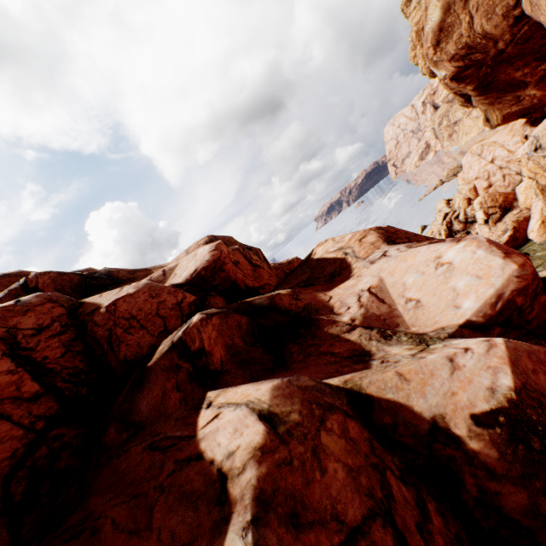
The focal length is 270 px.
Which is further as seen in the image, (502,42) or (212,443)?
(502,42)

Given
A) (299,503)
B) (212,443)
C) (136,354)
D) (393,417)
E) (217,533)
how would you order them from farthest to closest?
(136,354) → (393,417) → (212,443) → (299,503) → (217,533)

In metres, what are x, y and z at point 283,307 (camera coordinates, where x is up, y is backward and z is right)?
(-1.80, -14.19, 0.55)

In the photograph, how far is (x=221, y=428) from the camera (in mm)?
6559

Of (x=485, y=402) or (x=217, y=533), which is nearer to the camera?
(x=217, y=533)

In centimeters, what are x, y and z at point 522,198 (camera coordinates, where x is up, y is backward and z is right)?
(843, -3081, 2816)

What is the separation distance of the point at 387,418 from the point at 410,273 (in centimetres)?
787

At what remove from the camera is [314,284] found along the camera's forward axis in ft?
55.3

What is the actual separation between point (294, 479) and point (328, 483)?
2.29 feet

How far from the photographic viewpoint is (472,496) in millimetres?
5715

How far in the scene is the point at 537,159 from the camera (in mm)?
26266

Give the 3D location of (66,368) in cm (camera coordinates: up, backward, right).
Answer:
(-441, -1266, -959)

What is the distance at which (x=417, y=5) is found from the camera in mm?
58062

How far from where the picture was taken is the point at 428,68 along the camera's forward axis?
189 ft

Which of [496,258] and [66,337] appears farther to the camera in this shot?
[66,337]

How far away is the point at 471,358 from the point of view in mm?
7109

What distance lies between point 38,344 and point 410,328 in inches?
652

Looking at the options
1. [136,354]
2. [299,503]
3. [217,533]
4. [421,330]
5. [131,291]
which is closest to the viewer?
[217,533]

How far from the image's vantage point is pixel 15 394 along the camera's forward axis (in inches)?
428

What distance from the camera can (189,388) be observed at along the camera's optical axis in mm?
9828

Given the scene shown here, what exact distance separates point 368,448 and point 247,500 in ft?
9.61

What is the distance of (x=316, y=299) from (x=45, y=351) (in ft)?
43.4

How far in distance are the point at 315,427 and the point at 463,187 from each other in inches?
1793
